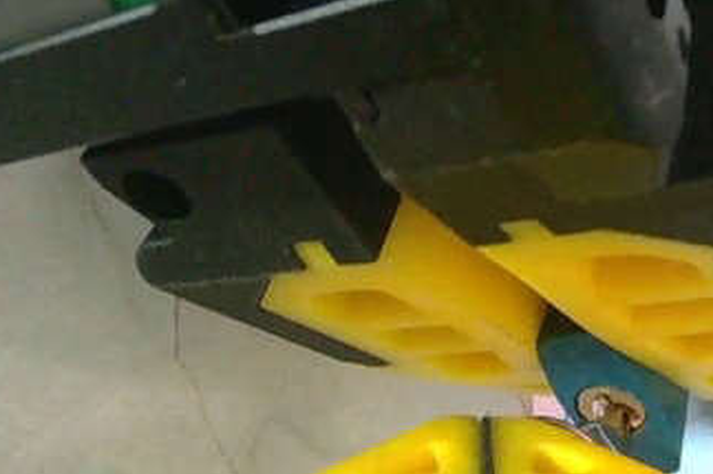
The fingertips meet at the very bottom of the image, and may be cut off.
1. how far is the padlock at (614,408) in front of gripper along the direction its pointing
8 millimetres
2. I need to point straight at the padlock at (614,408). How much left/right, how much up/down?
14 millimetres right / 1 millimetre up
